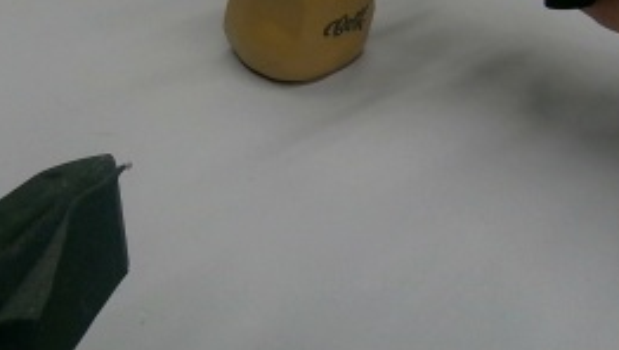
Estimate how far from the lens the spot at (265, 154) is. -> 0.237 m
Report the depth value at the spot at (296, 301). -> 0.185 m
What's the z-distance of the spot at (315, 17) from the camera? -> 0.250 m
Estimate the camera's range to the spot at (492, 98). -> 0.286 m
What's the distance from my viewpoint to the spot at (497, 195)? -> 0.232 m
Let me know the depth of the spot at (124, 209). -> 0.207 m
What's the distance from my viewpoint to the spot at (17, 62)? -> 0.271 m
